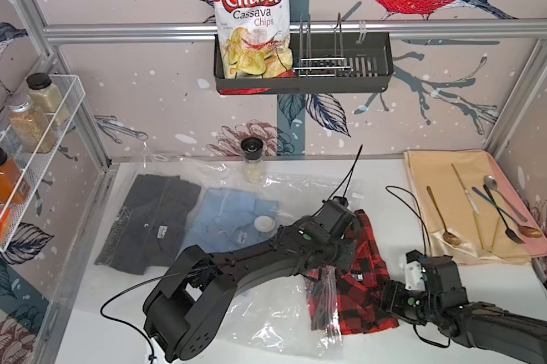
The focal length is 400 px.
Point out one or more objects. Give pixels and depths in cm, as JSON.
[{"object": "dark grey pinstripe shirt", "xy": [148, 228], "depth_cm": 103.2}, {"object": "spice jar silver lid", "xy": [32, 132], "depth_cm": 77.5}, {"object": "gold chopstick", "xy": [471, 200], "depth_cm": 112.3}, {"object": "pink tray", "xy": [537, 242], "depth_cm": 102.4}, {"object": "silver spoon", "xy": [490, 183], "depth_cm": 115.4}, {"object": "black spoon", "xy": [514, 236], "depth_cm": 104.2}]
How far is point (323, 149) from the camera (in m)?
1.270
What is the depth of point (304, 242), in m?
0.698
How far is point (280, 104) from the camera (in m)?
1.163
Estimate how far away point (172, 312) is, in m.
0.536
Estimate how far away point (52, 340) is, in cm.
91.0
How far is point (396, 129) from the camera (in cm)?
123.3
